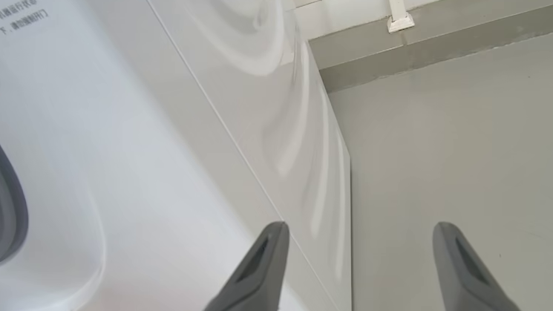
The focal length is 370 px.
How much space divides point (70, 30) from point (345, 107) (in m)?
0.858

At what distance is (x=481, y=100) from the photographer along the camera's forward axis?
790mm

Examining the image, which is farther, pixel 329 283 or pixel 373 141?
pixel 373 141

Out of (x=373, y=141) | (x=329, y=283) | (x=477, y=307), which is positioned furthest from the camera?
(x=373, y=141)

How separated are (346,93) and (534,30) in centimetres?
53.5

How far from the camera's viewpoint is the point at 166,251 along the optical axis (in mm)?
308

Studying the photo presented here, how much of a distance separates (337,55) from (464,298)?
43.21 inches

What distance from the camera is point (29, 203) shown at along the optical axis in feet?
1.073

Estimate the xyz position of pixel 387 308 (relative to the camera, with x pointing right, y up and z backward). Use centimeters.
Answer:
(15.8, -22.3, -49.3)

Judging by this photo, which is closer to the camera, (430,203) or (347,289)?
(347,289)

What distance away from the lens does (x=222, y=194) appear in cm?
26.9

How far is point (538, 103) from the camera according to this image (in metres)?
0.701

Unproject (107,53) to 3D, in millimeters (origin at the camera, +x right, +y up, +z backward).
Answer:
(-85, 51, -213)

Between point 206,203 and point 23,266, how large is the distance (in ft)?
0.783

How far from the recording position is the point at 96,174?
266mm

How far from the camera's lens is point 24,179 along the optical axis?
1.022 ft

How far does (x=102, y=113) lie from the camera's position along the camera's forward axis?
0.773ft

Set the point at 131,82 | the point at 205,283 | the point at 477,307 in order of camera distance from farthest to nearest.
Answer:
the point at 205,283, the point at 131,82, the point at 477,307

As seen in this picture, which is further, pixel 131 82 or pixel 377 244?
pixel 377 244

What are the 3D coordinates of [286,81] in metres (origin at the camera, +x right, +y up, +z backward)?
(0.014, 0.093, -0.482)

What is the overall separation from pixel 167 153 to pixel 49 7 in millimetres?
91

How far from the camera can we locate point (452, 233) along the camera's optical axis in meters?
0.091

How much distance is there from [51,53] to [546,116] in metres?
0.790
